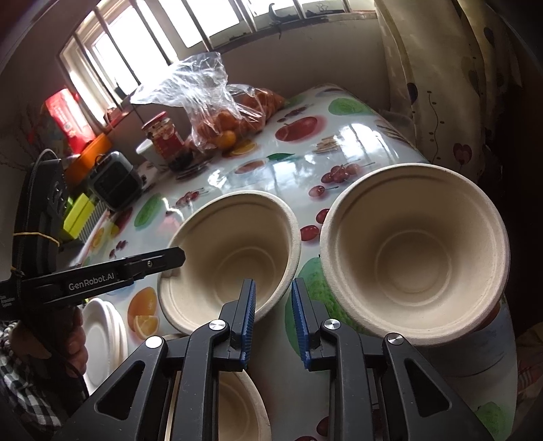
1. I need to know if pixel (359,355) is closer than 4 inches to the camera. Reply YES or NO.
YES
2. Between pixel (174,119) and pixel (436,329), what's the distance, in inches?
approx. 31.2 inches
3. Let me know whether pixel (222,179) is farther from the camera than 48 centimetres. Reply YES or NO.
NO
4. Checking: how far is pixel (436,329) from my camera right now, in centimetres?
approx. 7.1 centimetres
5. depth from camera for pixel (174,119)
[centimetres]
approx. 59.1 centimetres
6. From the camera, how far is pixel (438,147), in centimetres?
approx. 28.0 centimetres
